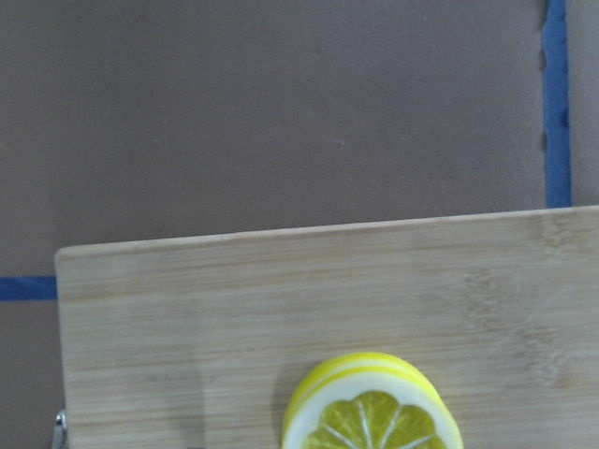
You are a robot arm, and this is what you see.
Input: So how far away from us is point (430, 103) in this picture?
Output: approximately 0.178 m
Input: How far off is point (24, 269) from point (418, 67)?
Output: approximately 0.184 m
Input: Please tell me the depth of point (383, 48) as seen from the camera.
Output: approximately 0.178 m
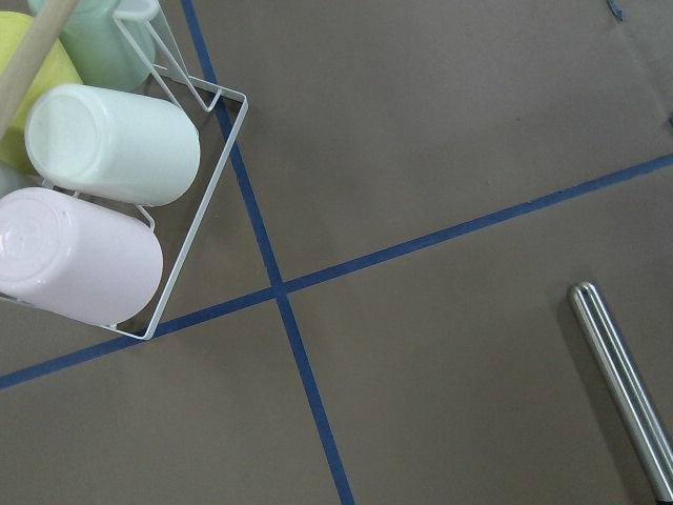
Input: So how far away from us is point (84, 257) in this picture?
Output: approximately 0.256 m
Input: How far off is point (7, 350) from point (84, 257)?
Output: approximately 0.204 m
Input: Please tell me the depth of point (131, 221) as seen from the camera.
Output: approximately 0.310 m
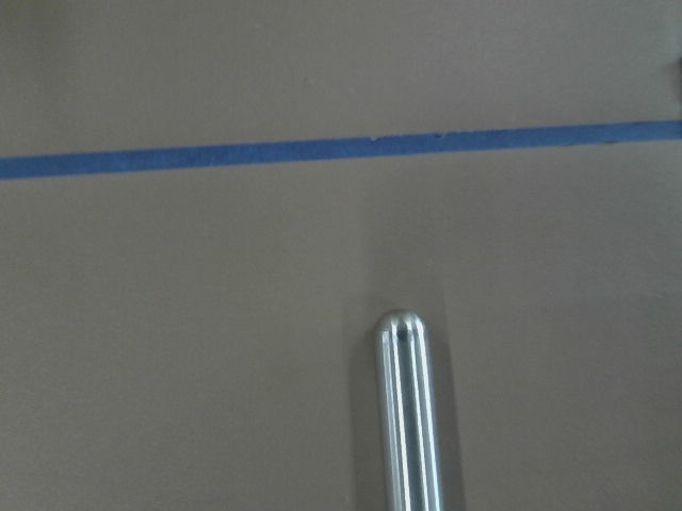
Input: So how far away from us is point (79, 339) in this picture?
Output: approximately 0.203 m
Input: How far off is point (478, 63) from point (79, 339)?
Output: approximately 0.207 m
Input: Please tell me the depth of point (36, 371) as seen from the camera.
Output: approximately 0.201 m
